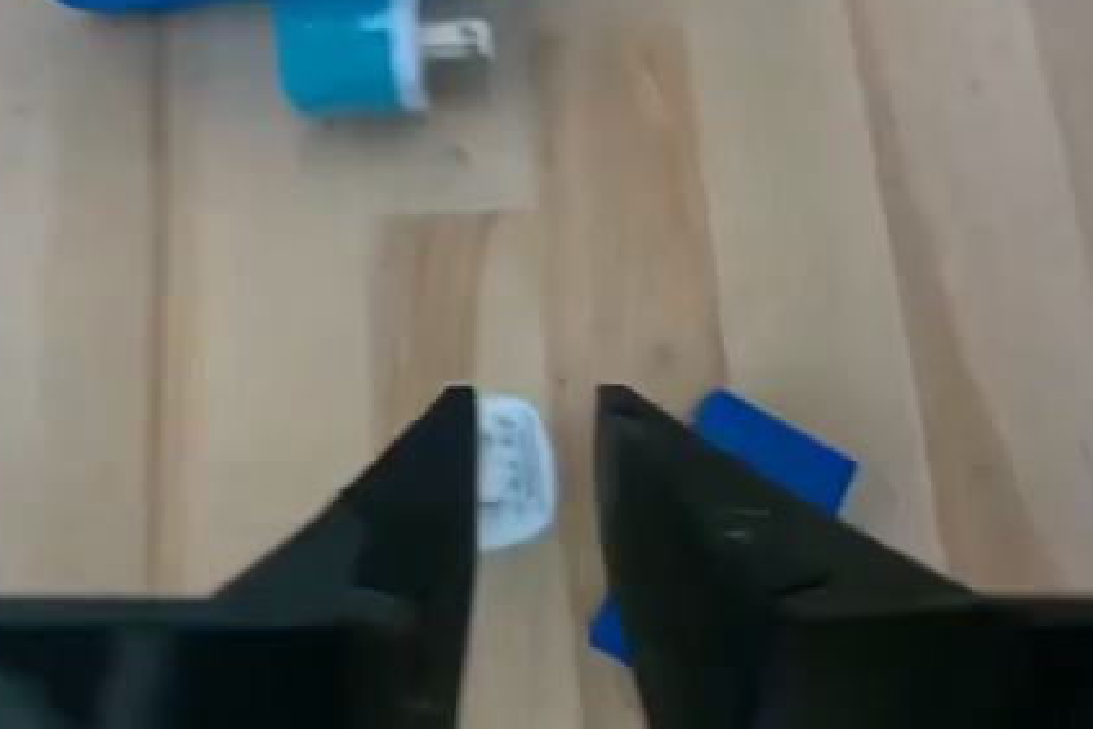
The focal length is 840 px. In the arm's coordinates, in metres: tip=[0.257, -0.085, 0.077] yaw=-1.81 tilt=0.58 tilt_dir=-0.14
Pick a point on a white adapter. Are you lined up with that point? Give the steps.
White adapter: pixel (511, 477)
Where the gripper would land: (533, 437)
Gap right in the picture ≈ -0.005 m
Gap up in the picture ≈ -0.008 m
Picture right, in the arm's axes = (cos(yaw), sin(yaw)) = (cos(-1.81), sin(-1.81)) = (-0.237, -0.972)
Picture up, in the arm's axes = (-sin(yaw), cos(yaw)) = (0.972, -0.237)
Move = gap right × picture right + gap up × picture up = -0.005 × (-0.237, -0.972) + (-0.008) × (0.972, -0.237) = (-0.007, 0.007) m
Target = tip + move = (0.257, -0.085) + (-0.007, 0.007) = (0.250, -0.078) m
Length of the move = √((-0.007)² + 0.007²) = 0.010 m
Lined up (within 0.02 m)? 0.010 < 0.02, so yes
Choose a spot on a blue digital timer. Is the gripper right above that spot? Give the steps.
Blue digital timer: pixel (766, 446)
Where the gripper would land: (533, 437)
Gap right in the picture ≈ 0.052 m
Gap up in the picture ≈ -0.002 m
Picture right, in the arm's axes = (cos(yaw), sin(yaw)) = (cos(-1.81), sin(-1.81)) = (-0.237, -0.972)
Picture up, in the arm's axes = (-sin(yaw), cos(yaw)) = (0.972, -0.237)
Move = gap right × picture right + gap up × picture up = 0.052 × (-0.237, -0.972) + (-0.002) × (0.972, -0.237) = (-0.014, -0.050) m
Target = tip + move = (0.257, -0.085) + (-0.014, -0.050) = (0.243, -0.135) m
Length of the move = √((-0.014)² + (-0.050)²) = 0.052 m
Lined up (within 0.02 m)? 0.052 ≥ 0.02, so no
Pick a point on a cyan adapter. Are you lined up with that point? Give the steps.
Cyan adapter: pixel (354, 55)
Where the gripper would land: (533, 437)
Gap right in the picture ≈ -0.041 m
Gap up in the picture ≈ 0.089 m
Picture right, in the arm's axes = (cos(yaw), sin(yaw)) = (cos(-1.81), sin(-1.81)) = (-0.237, -0.972)
Picture up, in the arm's axes = (-sin(yaw), cos(yaw)) = (0.972, -0.237)
Move = gap right × picture right + gap up × picture up = -0.041 × (-0.237, -0.972) + 0.089 × (0.972, -0.237) = (0.096, 0.019) m
Target = tip + move = (0.257, -0.085) + (0.096, 0.019) = (0.353, -0.066) m
Length of the move = √(0.096² + 0.019²) = 0.098 m
Lined up (within 0.02 m)? 0.098 ≥ 0.02, so no
